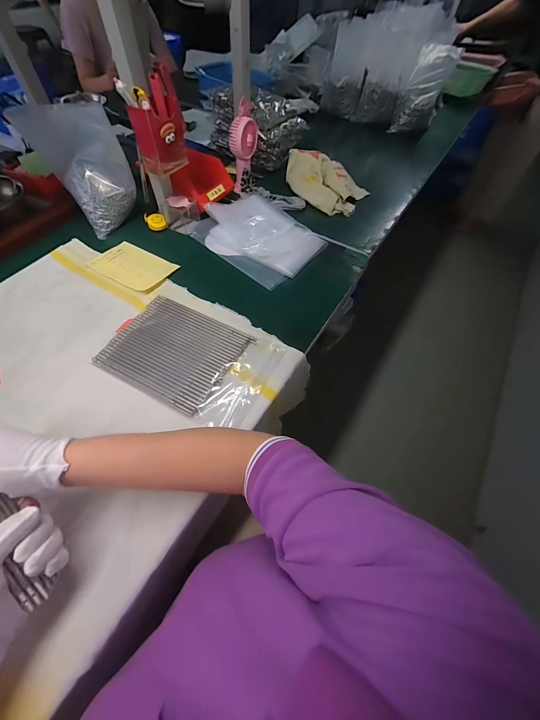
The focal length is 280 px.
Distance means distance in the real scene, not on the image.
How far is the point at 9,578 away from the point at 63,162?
0.701 m

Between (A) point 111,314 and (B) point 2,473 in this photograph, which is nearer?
(B) point 2,473

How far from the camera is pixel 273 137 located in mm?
732

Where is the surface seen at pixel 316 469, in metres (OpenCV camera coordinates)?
(0.043, 0.103, 0.266)

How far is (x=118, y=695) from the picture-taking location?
23.4 cm

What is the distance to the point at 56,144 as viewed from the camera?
54.4 centimetres

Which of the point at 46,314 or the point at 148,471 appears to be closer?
the point at 148,471

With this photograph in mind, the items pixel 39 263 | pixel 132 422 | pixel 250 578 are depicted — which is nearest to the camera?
pixel 250 578

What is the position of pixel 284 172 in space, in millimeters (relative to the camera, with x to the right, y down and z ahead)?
(40, -517, 781)

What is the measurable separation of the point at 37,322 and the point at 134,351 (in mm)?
197

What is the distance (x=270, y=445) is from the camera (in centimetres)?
29.9

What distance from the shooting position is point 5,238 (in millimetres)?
569

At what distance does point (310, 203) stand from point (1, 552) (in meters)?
0.800

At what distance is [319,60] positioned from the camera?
1.204m

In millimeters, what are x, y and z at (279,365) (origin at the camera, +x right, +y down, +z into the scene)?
(16, 8, 463)

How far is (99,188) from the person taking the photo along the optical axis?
587 mm

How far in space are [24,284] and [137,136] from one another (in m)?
0.337

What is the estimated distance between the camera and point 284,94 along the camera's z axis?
3.728 feet

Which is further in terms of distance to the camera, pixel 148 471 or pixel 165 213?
pixel 165 213

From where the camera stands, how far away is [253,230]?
0.605m

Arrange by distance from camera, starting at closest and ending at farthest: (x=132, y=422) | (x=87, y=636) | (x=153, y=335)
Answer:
(x=87, y=636)
(x=132, y=422)
(x=153, y=335)

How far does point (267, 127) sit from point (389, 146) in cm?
64.2

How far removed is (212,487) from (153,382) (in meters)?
0.193
